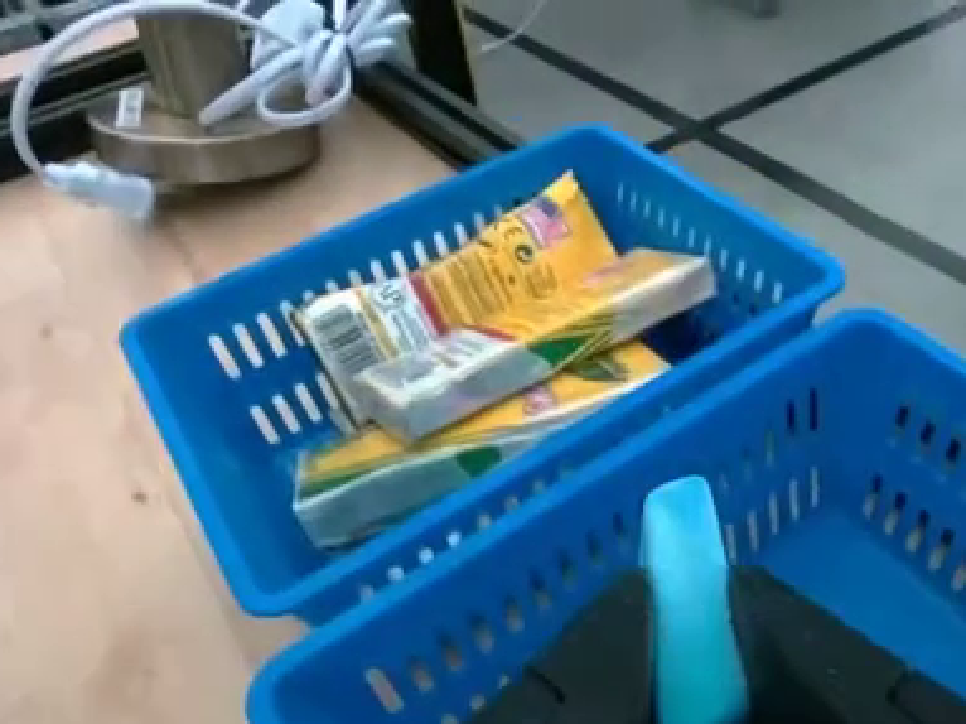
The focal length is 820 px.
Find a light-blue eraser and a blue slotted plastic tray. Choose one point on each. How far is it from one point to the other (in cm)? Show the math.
Light-blue eraser: at (699, 689), depth ≈ 8.6 cm
Blue slotted plastic tray: at (235, 414), depth ≈ 23.0 cm
Offset across the image ≈ 12.1 cm
Depth offset = 23.0 - 8.6 = 14.4 cm
Total distance = √(offset across the image² + depth offset²) = √(12.1² + 14.4²) = 18.8 cm
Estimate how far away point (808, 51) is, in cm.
232.2
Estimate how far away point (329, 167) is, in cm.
36.9
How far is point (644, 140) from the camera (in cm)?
207.4
